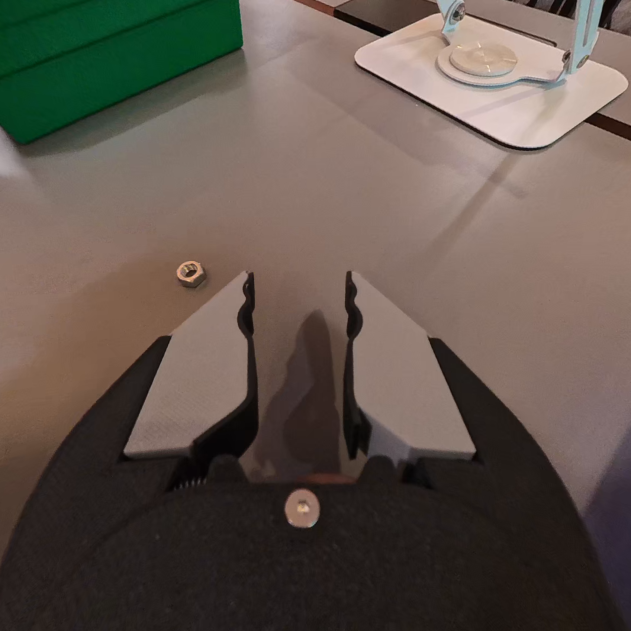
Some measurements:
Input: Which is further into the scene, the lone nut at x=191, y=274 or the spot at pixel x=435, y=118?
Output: spot at pixel x=435, y=118
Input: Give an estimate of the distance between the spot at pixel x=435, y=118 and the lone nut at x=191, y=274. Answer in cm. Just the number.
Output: 25.9
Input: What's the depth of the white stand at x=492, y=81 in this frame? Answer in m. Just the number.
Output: 0.283
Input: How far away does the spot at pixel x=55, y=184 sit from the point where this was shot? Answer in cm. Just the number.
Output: 24.3
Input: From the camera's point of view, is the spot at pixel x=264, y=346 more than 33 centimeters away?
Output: No
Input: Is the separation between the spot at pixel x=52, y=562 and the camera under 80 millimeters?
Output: Yes
